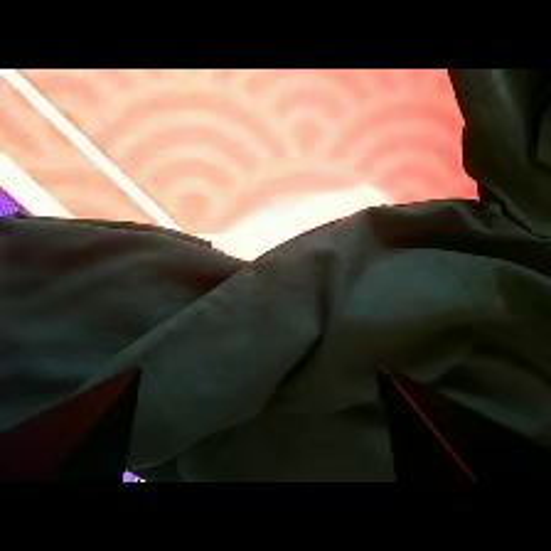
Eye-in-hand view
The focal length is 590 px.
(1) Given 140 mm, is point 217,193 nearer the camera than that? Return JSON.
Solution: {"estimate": false}
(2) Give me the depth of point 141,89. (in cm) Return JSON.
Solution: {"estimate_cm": 28.9}
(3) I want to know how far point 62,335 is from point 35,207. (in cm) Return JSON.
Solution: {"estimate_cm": 6.9}
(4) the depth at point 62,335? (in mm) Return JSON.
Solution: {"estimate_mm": 276}
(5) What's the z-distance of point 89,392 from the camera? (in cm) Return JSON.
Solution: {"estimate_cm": 13.1}
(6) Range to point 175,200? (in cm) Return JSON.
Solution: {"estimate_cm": 30.3}
